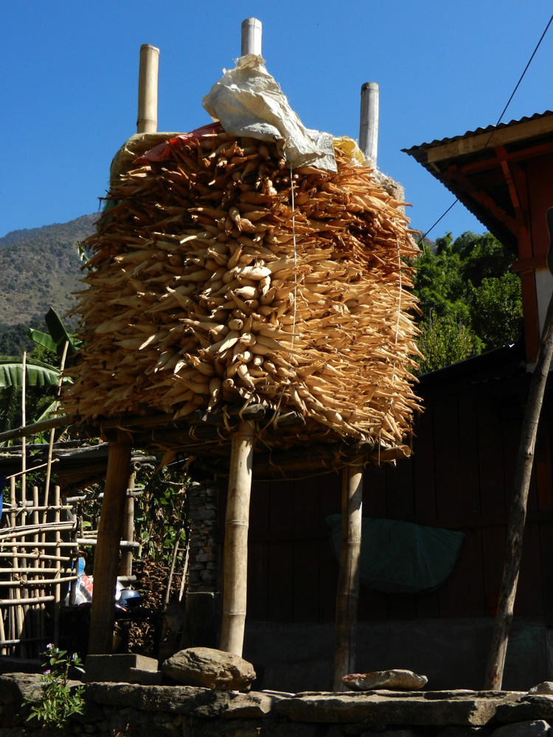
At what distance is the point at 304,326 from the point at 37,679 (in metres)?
2.87

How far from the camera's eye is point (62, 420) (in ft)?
22.1

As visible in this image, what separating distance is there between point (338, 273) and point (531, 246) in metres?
2.69

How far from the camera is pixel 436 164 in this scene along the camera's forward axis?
303 inches

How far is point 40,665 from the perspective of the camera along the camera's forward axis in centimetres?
612

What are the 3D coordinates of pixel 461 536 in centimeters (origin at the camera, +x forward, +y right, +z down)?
(715, 162, 147)

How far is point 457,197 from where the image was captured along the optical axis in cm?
827

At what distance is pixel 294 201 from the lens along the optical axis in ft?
18.1

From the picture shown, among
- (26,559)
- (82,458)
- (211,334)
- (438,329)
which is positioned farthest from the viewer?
(438,329)

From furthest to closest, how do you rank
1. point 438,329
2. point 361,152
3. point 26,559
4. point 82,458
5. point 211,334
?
point 438,329, point 82,458, point 26,559, point 361,152, point 211,334

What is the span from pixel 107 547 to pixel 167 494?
22.6 ft

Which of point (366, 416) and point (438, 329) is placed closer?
point (366, 416)

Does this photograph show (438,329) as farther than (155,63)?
Yes

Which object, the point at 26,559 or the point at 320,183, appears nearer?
the point at 320,183

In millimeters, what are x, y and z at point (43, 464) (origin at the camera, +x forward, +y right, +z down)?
(8078, -2317, 955)

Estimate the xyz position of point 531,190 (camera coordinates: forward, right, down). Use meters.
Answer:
(7.57, 2.37, -1.66)

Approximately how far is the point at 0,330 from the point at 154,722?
4767 cm

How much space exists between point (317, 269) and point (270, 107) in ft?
3.58

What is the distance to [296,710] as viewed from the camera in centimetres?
417

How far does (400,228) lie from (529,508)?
2631mm

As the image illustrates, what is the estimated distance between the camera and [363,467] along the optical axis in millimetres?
6133

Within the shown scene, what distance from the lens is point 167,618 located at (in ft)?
22.8

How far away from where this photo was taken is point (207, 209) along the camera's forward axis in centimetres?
536
